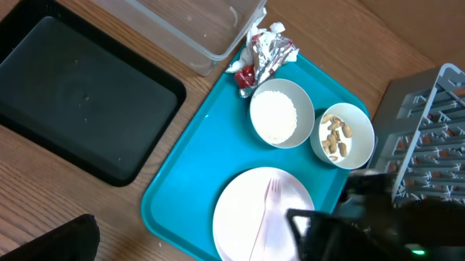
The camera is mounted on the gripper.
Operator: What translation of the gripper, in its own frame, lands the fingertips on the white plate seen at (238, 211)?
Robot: right: 1.4 inches / down: 8.7 inches / forward: 10.0 inches
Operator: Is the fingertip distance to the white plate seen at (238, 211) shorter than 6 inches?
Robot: no
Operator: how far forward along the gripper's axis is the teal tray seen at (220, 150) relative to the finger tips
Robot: approximately 12.2 inches
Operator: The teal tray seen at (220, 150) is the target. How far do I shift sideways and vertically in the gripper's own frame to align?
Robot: right: 0.1 inches / down: 5.3 inches
